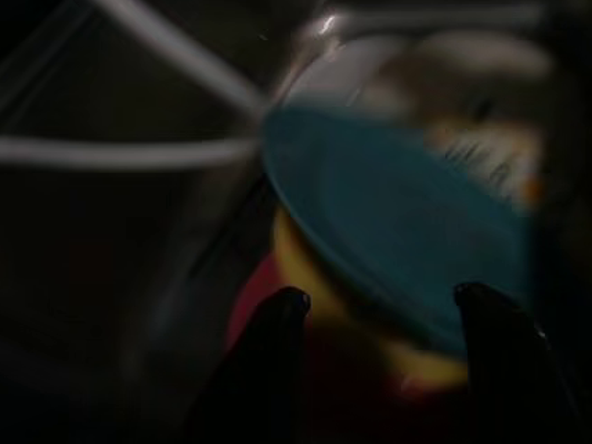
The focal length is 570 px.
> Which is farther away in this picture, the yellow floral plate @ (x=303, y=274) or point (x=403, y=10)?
Point (x=403, y=10) is more distant.
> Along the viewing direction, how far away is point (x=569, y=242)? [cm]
Point (x=569, y=242) sits about 29.9 cm away.
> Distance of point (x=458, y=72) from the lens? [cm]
Close to 43.1 cm.
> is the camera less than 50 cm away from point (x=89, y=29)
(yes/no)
Yes.
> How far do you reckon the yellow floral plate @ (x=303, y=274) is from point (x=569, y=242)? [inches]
Straight line: 5.7 in.
